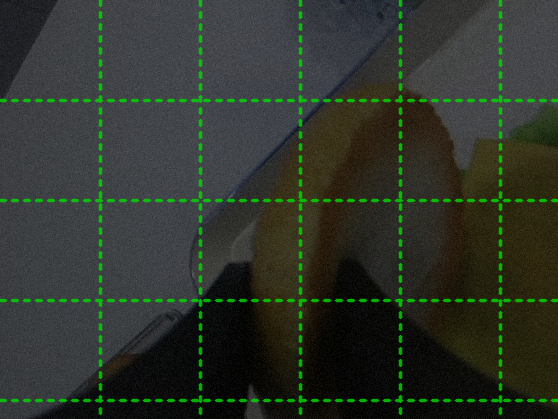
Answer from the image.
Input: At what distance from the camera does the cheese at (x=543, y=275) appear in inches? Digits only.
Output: 6.8
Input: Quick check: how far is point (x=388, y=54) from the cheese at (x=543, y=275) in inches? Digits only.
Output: 5.0
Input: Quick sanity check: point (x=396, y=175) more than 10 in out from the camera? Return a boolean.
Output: false
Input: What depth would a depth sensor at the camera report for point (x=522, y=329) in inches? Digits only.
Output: 7.0
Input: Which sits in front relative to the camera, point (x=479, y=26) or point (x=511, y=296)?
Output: point (x=511, y=296)
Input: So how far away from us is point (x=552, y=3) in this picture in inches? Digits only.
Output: 8.7
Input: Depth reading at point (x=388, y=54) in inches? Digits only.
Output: 9.8
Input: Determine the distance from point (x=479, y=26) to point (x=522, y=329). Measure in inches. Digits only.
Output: 5.5
